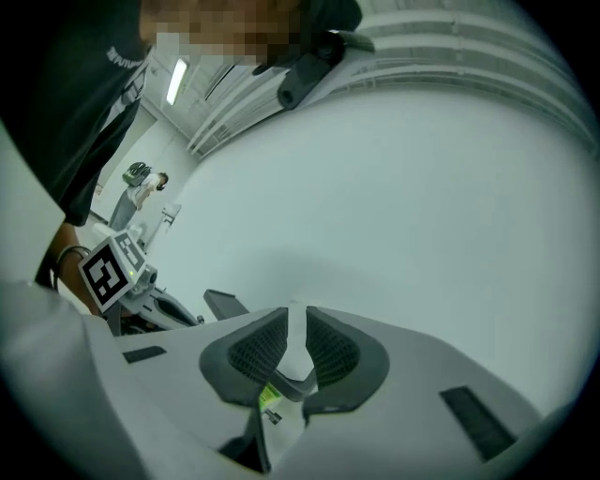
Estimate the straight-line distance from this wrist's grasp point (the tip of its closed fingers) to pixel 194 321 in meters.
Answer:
0.185

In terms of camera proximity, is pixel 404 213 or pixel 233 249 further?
pixel 233 249

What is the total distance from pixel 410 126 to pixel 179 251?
52.75 inches

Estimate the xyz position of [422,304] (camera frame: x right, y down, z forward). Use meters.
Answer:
(0.196, 0.106, 0.167)

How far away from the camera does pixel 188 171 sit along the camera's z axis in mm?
2833

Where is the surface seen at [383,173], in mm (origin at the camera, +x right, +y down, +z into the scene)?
(217, -158, 306)

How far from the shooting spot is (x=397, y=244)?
8.93 inches

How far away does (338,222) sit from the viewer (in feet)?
1.016

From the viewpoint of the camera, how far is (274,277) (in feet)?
1.071

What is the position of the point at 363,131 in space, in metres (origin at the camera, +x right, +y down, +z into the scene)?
(0.243, -0.389, 0.425)

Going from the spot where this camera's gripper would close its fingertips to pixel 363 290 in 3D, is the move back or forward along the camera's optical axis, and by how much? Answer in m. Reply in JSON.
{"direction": "forward", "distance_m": 0.118}

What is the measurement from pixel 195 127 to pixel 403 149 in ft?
12.351

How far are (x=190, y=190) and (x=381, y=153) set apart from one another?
2111mm

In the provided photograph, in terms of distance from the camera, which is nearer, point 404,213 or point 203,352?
point 203,352

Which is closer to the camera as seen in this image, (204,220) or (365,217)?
(365,217)

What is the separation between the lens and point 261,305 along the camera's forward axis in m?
0.309

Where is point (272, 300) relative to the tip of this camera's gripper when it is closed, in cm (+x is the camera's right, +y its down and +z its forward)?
(-5.0, 9.1, 19.5)

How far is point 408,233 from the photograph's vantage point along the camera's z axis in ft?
0.736

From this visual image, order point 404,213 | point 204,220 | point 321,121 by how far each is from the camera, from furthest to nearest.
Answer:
point 204,220
point 321,121
point 404,213

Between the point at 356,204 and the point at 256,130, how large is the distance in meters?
1.540

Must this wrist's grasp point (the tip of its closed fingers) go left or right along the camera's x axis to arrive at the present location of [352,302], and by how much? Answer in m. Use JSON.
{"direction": "right", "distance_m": 0.102}

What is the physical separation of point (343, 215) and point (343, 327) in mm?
272

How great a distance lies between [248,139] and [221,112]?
3.536ft

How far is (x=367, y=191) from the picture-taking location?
30.9cm

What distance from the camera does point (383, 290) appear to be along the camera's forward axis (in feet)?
0.682

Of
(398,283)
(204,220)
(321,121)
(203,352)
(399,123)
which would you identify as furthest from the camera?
(204,220)

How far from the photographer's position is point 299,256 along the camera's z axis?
32.1cm
